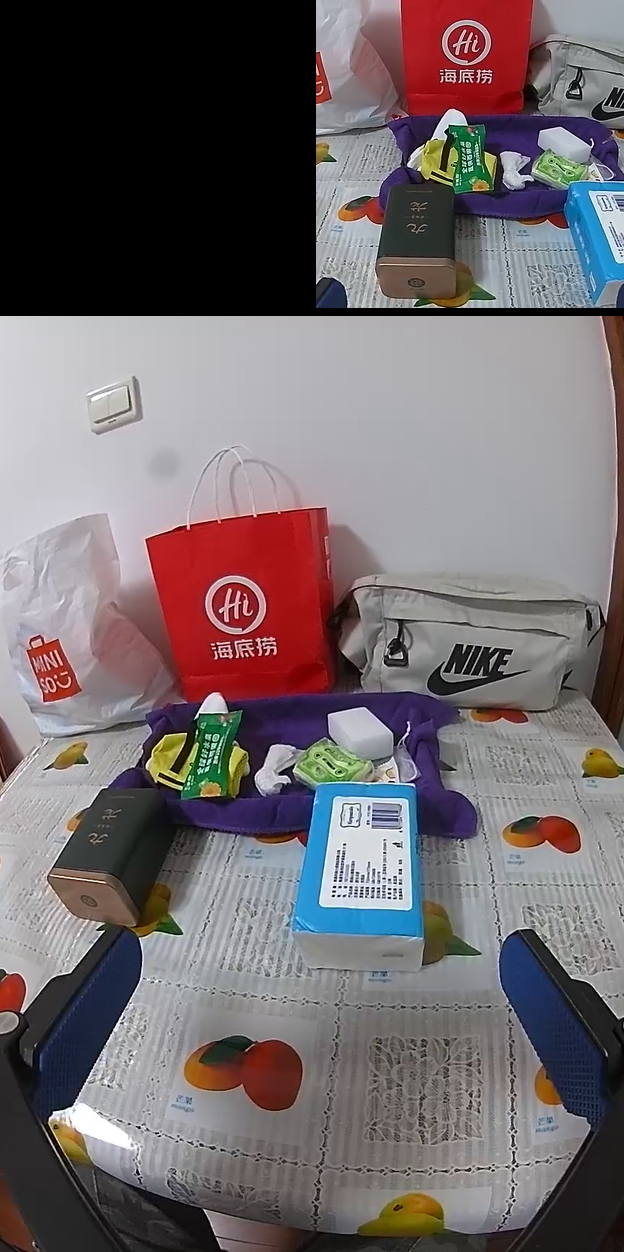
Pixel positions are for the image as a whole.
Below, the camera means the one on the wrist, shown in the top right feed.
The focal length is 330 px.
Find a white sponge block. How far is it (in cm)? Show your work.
Position in the image: (562, 143)
Edges: (538, 133), (591, 153)
Apparent span = √((591 − 538)² + (153 − 133)²) = 57 px
True span ≈ 9.4 cm
Depth = focal length × true span ÷ apparent span = 330 × 9.4 ÷ 57 = 54.4 cm
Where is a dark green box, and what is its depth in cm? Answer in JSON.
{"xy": [417, 239], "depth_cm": 32.9}
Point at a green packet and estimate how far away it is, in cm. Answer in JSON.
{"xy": [468, 159], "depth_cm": 47.4}
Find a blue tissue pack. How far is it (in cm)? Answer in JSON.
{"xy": [616, 239], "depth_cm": 34.8}
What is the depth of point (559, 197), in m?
0.439
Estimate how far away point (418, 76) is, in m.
0.580
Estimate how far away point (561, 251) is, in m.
0.410
